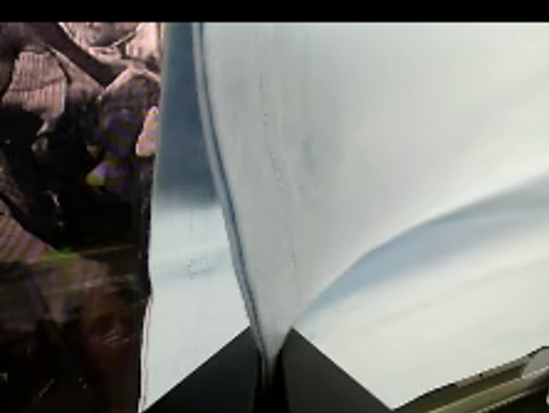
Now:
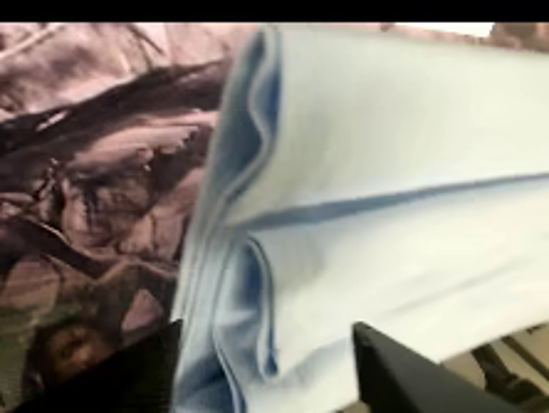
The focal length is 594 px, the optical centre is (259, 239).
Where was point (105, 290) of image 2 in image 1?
[113, 100]
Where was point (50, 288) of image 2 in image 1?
[58, 88]
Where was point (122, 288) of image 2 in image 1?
[131, 100]
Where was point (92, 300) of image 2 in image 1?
[102, 110]
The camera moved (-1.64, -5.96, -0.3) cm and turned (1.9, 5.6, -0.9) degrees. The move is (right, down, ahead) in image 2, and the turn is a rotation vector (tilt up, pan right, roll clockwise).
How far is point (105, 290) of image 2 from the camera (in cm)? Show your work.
Match in image 1: (113, 100)
Lens distortion: small
With the camera's turn undone = (113, 100) rotated by (-1.9, -5.6, 0.9) degrees = (53, 114)
Shift in y = 114 - 290 = -176 px
Pixels from centre = 114 - 239 = -125 px
Depth = (focal length * move down - pixels from centre * move ahead) / shift = (594 * (-5.96) - (-125) * (-0.3)) / (-176) = (-3540.24 - 37.5) / (-176) = -3577.74 / (-176) = 20.3 cm
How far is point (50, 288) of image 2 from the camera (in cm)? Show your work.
Match in image 1: (58, 88)
Lens distortion: small
With the camera's turn undone = (58, 88) rotated by (-1.9, -5.6, 0.9) degrees = (-5, 100)
Shift in y = 100 - 288 = -188 px
Pixels from centre = 100 - 239 = -139 px
Depth = (focal length * move down - pixels from centre * move ahead) / shift = (594 * (-5.96) - (-139) * (-0.3)) / (-188) = (-3540.24 - 41.7) / (-188) = -3581.94 / (-188) = 19.1 cm
